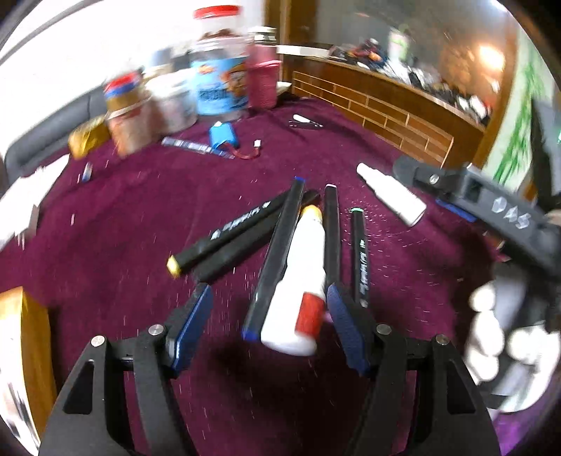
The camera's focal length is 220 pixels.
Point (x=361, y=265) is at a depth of 16.3 cm.
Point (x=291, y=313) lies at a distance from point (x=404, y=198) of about 17.9 cm.
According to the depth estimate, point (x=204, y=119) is 34.5 cm from the camera.
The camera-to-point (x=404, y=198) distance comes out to 20.2 cm.
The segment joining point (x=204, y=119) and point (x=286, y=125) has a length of 15.0 cm.
